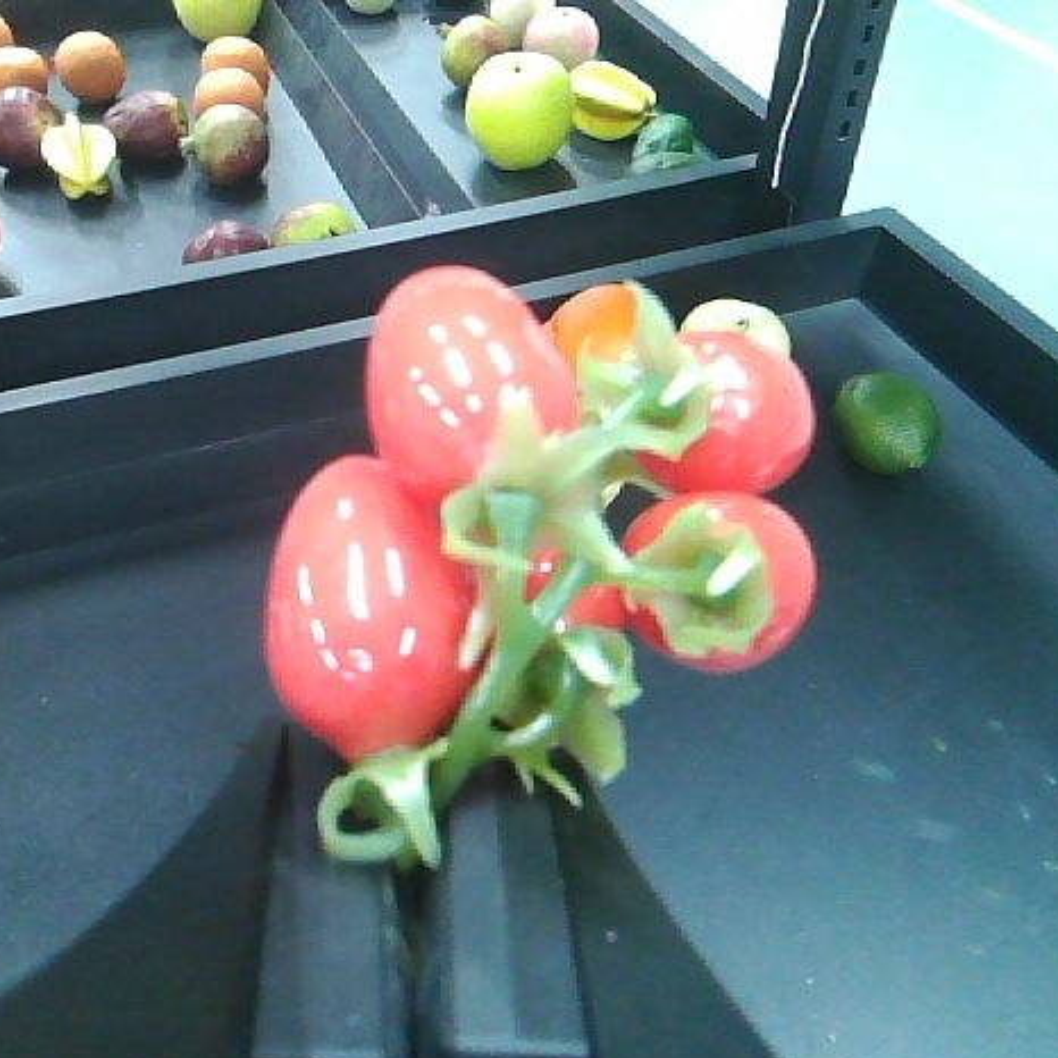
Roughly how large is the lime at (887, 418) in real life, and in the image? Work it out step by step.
Physical size ≈ 7.6 cm
Edges: (876, 372), (901, 473)
Size in pixels = sqrt((901 - 876)^2 + (473 - 372)^2) = 104 px
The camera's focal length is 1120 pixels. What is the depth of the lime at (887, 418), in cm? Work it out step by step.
Depth = focal length * physical size / size in pixels = 1120 * 7.6 / 104 = 81.8 cm
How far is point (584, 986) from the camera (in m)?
0.079
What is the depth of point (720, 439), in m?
0.126
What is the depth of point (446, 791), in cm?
9.8
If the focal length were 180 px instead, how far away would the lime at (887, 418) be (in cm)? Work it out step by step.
Depth = focal length * physical size / size in pixels = 180 * 7.6 / 104 = 13.2 cm
